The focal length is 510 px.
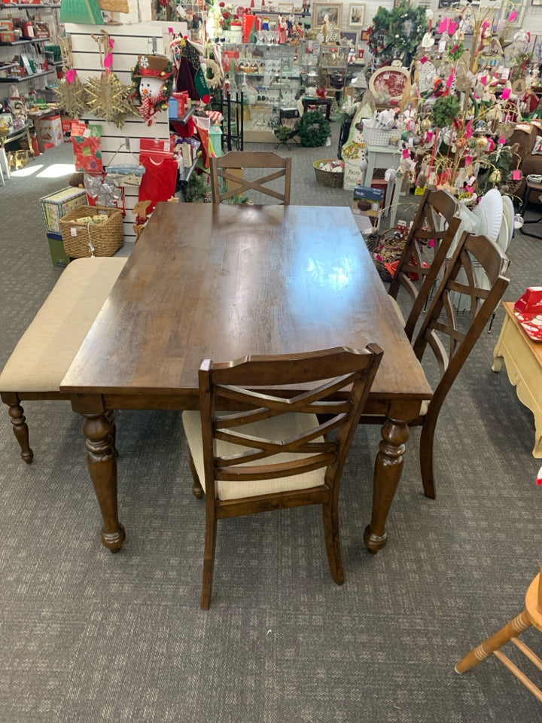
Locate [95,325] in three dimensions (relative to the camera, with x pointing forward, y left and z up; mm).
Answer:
(1667, 572, 116)

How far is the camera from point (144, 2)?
3484 millimetres

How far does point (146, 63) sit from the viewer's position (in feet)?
10.2

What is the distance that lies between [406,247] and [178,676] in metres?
1.90

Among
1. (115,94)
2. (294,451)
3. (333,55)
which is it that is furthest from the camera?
(333,55)

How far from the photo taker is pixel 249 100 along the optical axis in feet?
23.5

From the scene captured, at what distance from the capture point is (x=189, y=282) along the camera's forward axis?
1.95m

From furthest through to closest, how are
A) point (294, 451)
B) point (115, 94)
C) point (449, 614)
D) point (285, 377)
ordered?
1. point (115, 94)
2. point (449, 614)
3. point (294, 451)
4. point (285, 377)

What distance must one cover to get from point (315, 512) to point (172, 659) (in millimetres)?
743

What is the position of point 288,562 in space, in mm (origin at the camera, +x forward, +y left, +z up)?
(1849, -64, -724)

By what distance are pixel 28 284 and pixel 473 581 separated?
322 centimetres

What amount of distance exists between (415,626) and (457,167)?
275cm

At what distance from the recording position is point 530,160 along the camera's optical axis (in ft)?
17.1

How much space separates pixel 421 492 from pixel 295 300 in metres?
0.98

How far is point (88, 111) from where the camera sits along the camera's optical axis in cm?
341

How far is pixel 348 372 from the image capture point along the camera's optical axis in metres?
1.21

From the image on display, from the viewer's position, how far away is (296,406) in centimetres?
121

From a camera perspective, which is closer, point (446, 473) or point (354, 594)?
point (354, 594)

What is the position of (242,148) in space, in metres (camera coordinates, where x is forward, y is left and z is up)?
(6.39, 0.36, 2.65)

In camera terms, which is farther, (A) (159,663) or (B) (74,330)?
(B) (74,330)

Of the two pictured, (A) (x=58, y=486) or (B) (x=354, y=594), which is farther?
(A) (x=58, y=486)

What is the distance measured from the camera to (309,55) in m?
7.80

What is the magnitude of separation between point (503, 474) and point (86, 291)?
80.6 inches
